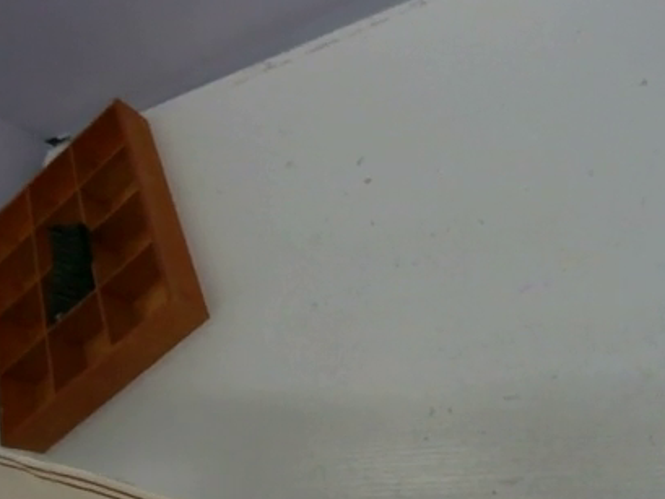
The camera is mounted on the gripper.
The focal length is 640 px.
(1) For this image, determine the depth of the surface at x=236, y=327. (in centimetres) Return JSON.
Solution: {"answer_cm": 55.6}
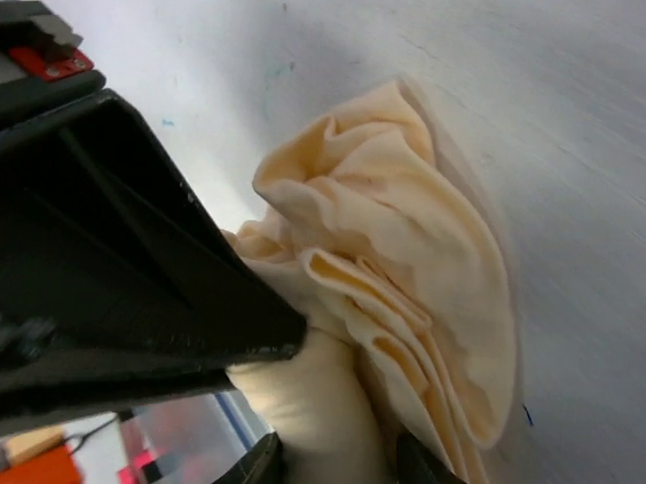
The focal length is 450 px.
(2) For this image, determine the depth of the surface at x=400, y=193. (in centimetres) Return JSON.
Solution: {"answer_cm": 10.9}
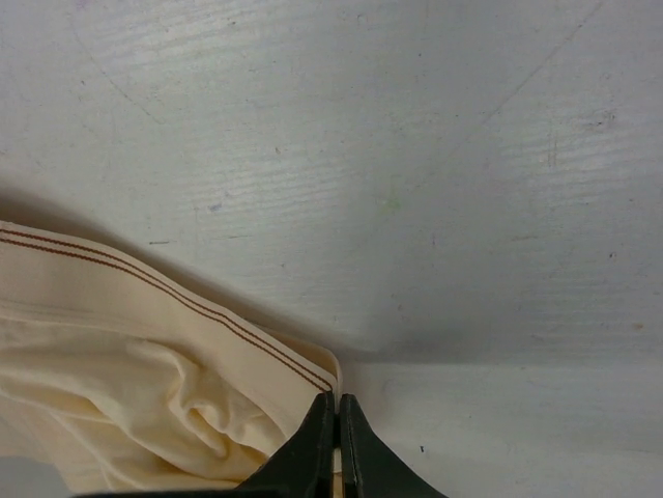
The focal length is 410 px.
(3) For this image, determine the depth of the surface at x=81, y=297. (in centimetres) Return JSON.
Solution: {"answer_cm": 14.3}
